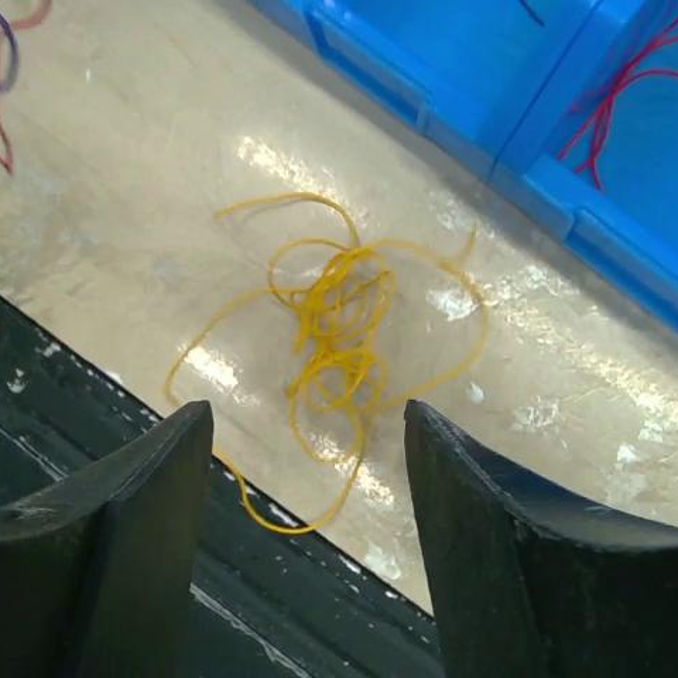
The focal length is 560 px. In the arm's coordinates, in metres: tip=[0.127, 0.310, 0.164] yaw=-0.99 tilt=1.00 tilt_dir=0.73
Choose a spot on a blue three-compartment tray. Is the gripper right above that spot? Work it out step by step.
Blue three-compartment tray: pixel (437, 76)
Where the gripper would land: (372, 412)
Error right in the image ≈ 0.037 m
Error up in the image ≈ 0.146 m
Image right, in the arm's axes = (cos(yaw), sin(yaw)) = (cos(-0.99), sin(-0.99)) = (0.549, -0.836)
Image up, in the arm's axes = (-sin(yaw), cos(yaw)) = (0.836, 0.549)
Move = error right × image right + error up × image up = 0.037 × (0.549, -0.836) + 0.146 × (0.836, 0.549) = (0.142, 0.049) m
New position = tip + move = (0.127, 0.310) + (0.142, 0.049) = (0.269, 0.359) m
Distance to move = √(0.142² + 0.049²) = 0.150 m
Lined up (within 0.02 m)? 0.150 ≥ 0.02, so no
